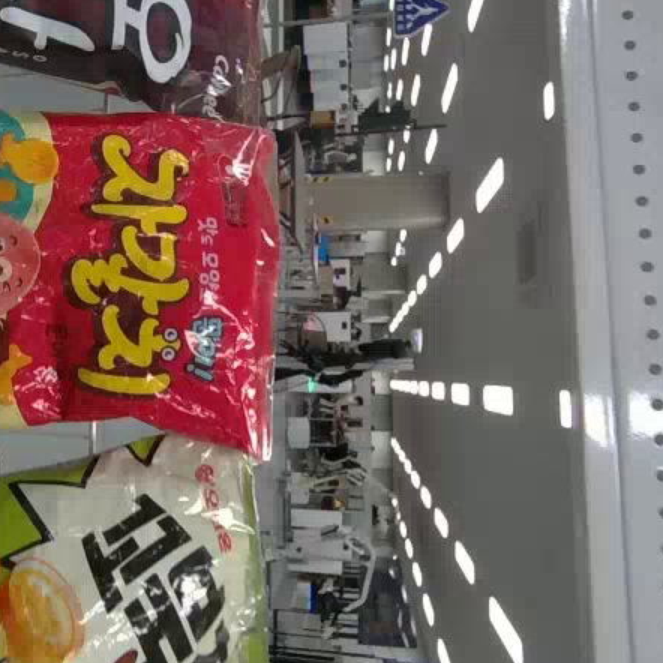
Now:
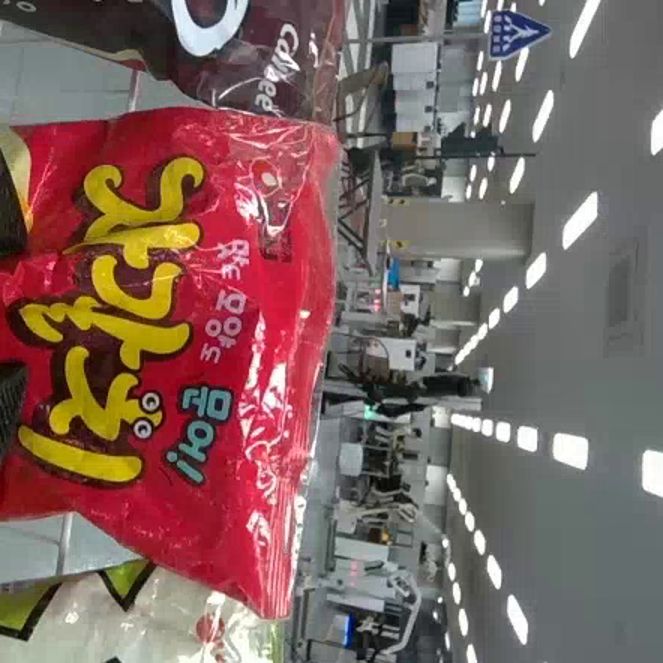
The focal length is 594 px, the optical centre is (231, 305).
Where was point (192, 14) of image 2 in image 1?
[155, 54]
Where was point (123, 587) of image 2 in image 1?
[143, 452]
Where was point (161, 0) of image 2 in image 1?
[133, 47]
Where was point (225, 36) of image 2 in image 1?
[178, 68]
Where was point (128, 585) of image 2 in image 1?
[146, 451]
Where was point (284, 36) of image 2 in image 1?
[218, 64]
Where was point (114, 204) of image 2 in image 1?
[128, 189]
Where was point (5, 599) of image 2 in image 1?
[63, 468]
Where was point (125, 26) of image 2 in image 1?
[109, 66]
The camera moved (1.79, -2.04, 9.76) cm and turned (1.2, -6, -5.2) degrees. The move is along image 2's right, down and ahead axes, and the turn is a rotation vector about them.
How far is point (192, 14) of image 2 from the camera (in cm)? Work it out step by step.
Match in image 1: (155, 54)
Lens distortion: small
Without the rotation = (155, 54) rotated by (-1.2, 6, 5.2) degrees = (240, 67)
Shift in y = 67 - 14 = 53 px
Pixels from centre = 67 - 305 = -238 px
Depth = (focal length · move down - pixels from centre · move ahead) / shift = (594 · (-2.04) - (-238) · 9.76) / 53 = (-1211.76 - (-2322.88)) / 53 = 1111.12 / 53 = 21.0 cm
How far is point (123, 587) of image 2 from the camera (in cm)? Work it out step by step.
Match in image 1: (143, 452)
Lens distortion: small
Without the rotation = (143, 452) rotated by (-1.2, 6, 5.2) degrees = (192, 458)
Shift in y = 458 - 587 = -129 px
Pixels from centre = 458 - 305 = 153 px
Depth = (focal length · move down - pixels from centre · move ahead) / shift = (594 · (-2.04) - 153 · 9.76) / (-129) = (-1211.76 - 1493.28) / (-129) = -2705.04 / (-129) = 21.0 cm
